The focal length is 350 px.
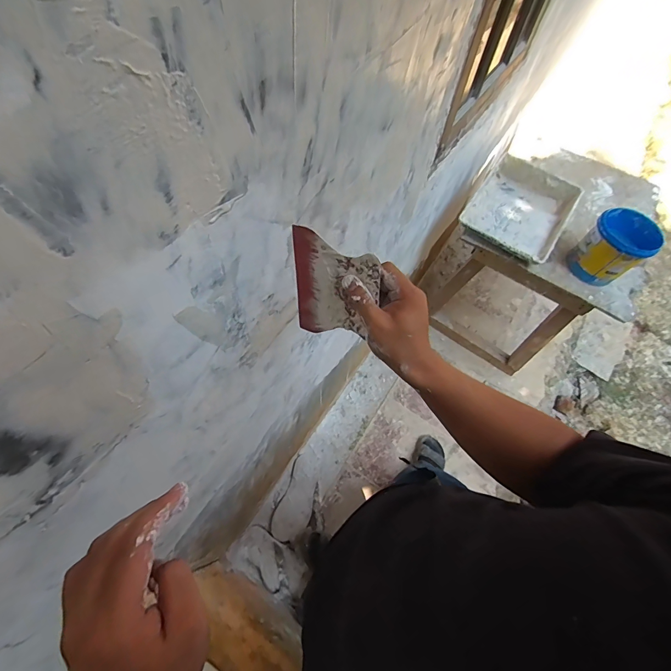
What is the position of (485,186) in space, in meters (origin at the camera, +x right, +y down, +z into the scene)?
(0.498, -0.494, 1.153)

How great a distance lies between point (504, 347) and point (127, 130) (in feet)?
5.16

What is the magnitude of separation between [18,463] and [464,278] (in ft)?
4.25

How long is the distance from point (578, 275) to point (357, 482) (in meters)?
0.97

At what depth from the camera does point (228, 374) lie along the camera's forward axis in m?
0.45

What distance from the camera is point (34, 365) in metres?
0.21

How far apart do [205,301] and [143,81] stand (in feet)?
0.59

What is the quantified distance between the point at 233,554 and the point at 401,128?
121.9cm

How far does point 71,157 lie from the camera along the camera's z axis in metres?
0.17

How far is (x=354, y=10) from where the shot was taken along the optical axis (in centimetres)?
29.6

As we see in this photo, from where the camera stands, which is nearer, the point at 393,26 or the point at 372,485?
the point at 393,26

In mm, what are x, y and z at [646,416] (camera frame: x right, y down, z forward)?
(1416, 369, 1583)

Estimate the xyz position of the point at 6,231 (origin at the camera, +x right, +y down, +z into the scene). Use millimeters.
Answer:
(-157, -49, 166)

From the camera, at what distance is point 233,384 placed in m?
0.49

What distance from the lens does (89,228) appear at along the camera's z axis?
0.655 ft

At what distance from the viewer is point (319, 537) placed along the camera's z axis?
42.95 inches

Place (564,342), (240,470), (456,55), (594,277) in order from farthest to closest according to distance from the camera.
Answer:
(564,342) → (594,277) → (240,470) → (456,55)

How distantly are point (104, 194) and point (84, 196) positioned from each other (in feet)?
0.04

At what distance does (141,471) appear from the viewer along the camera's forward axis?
398mm

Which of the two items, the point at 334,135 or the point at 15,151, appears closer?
the point at 15,151

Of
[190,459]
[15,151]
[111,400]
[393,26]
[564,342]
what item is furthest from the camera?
[564,342]

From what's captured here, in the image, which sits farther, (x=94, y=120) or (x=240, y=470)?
(x=240, y=470)

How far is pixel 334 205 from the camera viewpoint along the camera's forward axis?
0.46 metres
